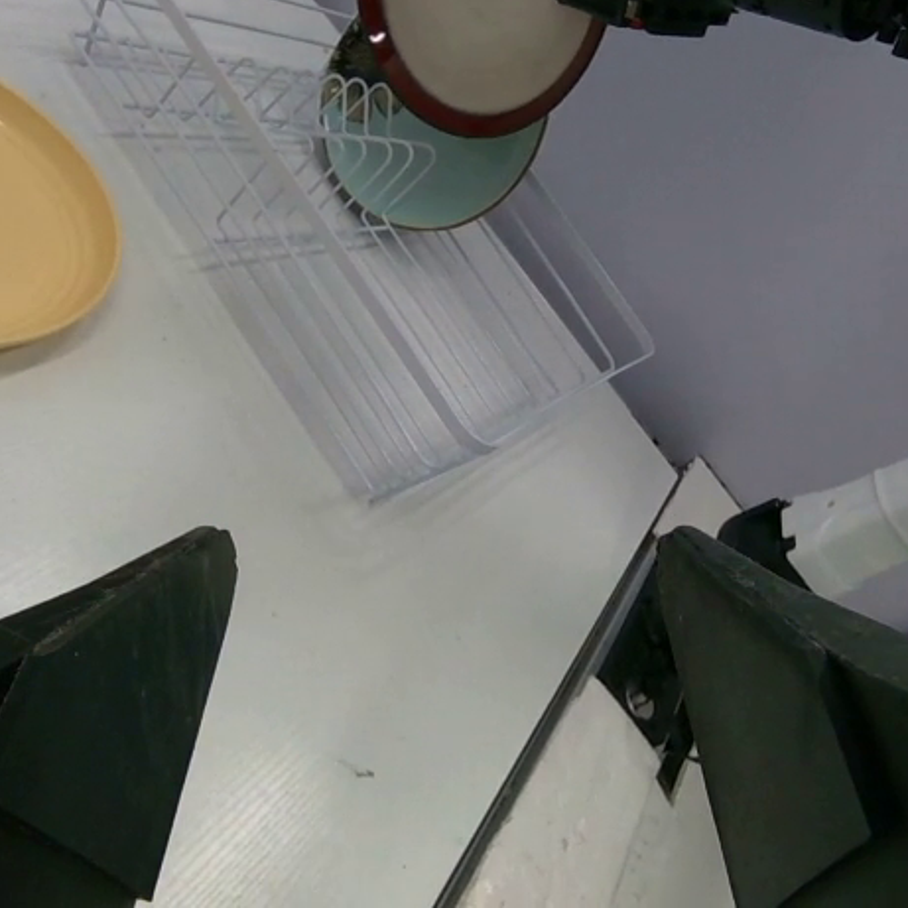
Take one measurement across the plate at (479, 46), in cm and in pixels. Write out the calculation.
Actual size ≈ 15.1 cm
Opposite edges: (377, 49), (595, 49)
Size in the image = 595 − 377 = 218 px
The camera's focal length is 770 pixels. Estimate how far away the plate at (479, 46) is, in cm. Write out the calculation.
Distance = focal length × actual size ÷ size in the image = 770 × 15.1 ÷ 218 = 53.3 cm
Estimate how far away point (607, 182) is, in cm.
81.5
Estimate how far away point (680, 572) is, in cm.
13.2
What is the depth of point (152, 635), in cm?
11.1
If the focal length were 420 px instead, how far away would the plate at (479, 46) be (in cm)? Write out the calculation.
Distance = focal length × actual size ÷ size in the image = 420 × 15.1 ÷ 218 = 29.1 cm
